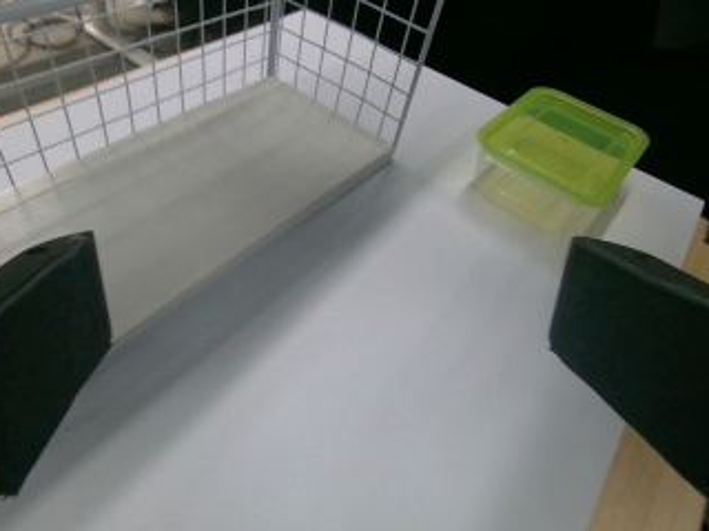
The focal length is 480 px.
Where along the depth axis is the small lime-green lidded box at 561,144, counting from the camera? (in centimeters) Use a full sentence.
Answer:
The small lime-green lidded box at 561,144 appears at a camera distance of 42.7 cm.
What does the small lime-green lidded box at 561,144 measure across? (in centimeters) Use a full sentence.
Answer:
The real width of the small lime-green lidded box at 561,144 is roughly 11.0 cm.
